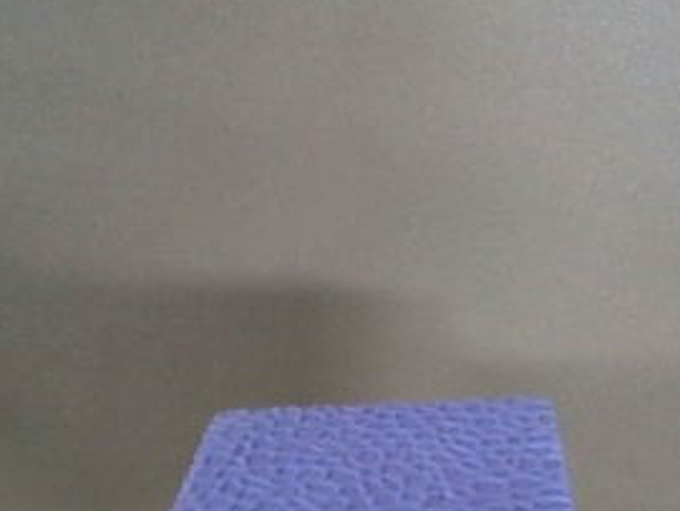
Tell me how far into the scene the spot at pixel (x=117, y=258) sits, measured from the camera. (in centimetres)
The spot at pixel (x=117, y=258) sits about 25.0 centimetres away.
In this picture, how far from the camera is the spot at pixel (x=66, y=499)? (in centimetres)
Depth: 27.2 centimetres.
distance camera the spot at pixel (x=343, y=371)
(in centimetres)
Close to 25.3 centimetres.
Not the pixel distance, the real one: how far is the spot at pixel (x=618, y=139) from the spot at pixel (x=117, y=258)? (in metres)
About 0.127 metres apart.
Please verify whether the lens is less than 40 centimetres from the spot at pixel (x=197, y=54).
yes
